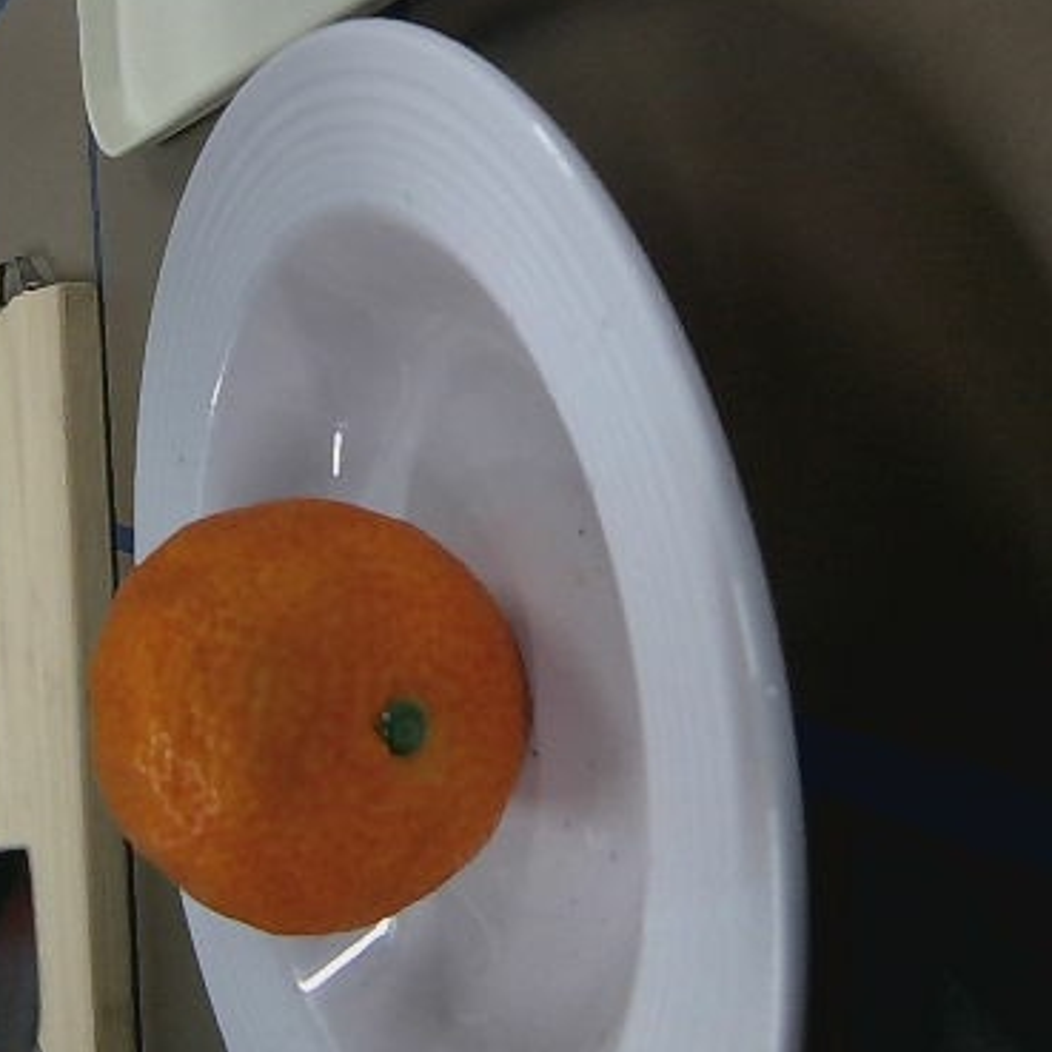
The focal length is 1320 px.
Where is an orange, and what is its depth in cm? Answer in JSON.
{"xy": [306, 679], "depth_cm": 19.4}
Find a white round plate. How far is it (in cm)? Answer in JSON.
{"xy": [414, 320], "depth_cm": 23.6}
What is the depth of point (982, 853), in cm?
14.9
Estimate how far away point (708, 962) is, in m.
0.14
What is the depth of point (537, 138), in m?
0.16
